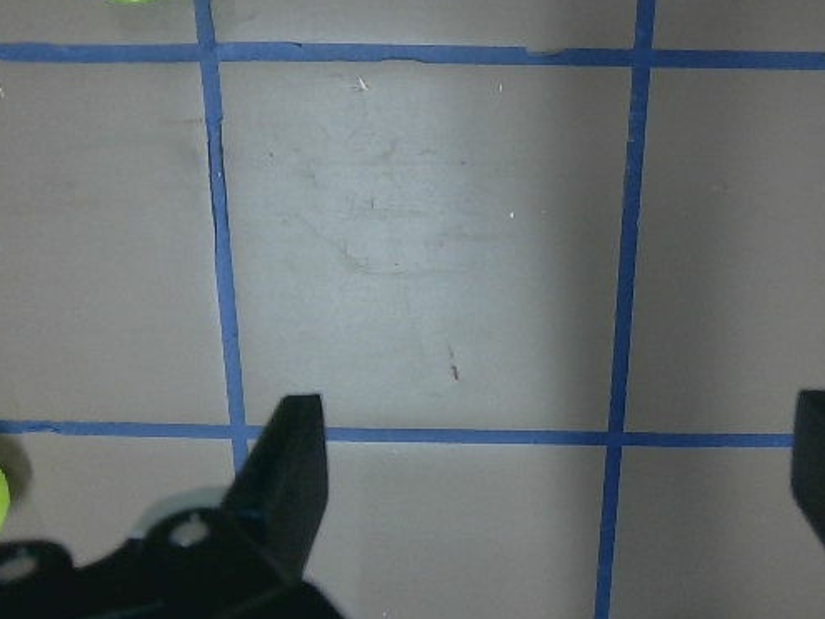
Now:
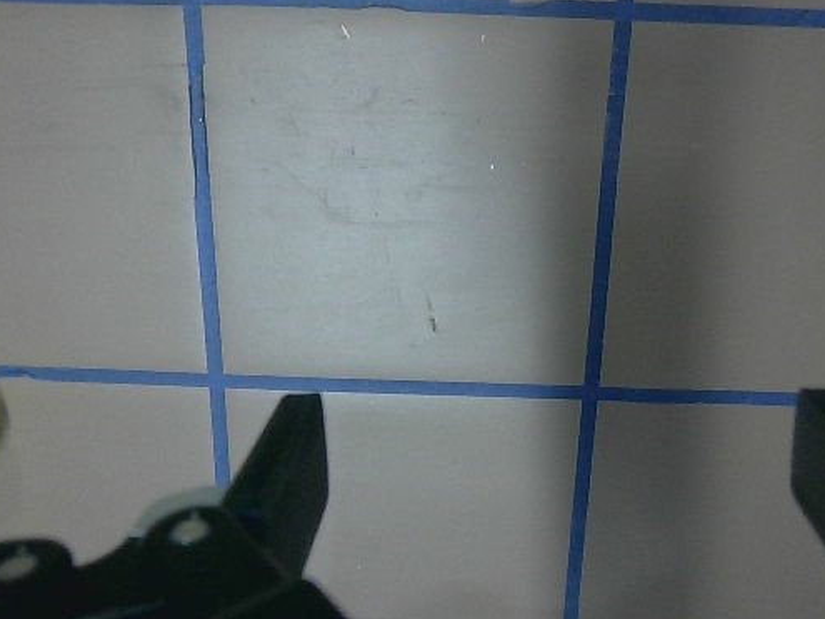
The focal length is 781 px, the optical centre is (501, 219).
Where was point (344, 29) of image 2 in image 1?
[361, 82]
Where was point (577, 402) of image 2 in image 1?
[602, 448]
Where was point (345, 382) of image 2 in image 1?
[368, 432]
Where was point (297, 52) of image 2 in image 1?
[315, 106]
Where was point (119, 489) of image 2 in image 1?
hidden
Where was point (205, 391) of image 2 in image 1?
[228, 443]
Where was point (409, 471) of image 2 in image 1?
[433, 519]
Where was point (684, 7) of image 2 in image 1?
[702, 53]
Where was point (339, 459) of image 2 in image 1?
[362, 508]
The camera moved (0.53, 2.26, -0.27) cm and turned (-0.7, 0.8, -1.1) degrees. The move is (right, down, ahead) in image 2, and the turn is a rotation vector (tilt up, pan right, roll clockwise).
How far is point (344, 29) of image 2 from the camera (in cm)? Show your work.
Same point in image 1: (361, 82)
Lens distortion: small
Corrected for the turn = (361, 82) rotated by (0.7, -0.8, 1.1) degrees = (352, 69)
Shift in y = 69 − 29 = 40 px
Pixels from centre = 69 − 219 = -150 px
Depth = (focal length × move down − pixels from centre × move ahead) ÷ shift = (781 × 2.26 − (-150) × (-0.27)) ÷ 40 = (1765.06 − 40.5) ÷ 40 = 1724.56 ÷ 40 = 43.1 cm
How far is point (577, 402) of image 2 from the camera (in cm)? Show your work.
Same point in image 1: (602, 448)
Lens distortion: small
Corrected for the turn = (602, 448) rotated by (0.7, -0.8, 1.1) degrees = (586, 439)
Shift in y = 439 − 402 = 37 px
Pixels from centre = 439 − 219 = 220 px
Depth = (focal length × move down − pixels from centre × move ahead) ÷ shift = (781 × 2.26 − 220 × (-0.27)) ÷ 37 = (1765.06 − (-59.4)) ÷ 37 = 1824.46 ÷ 37 = 49.3 cm
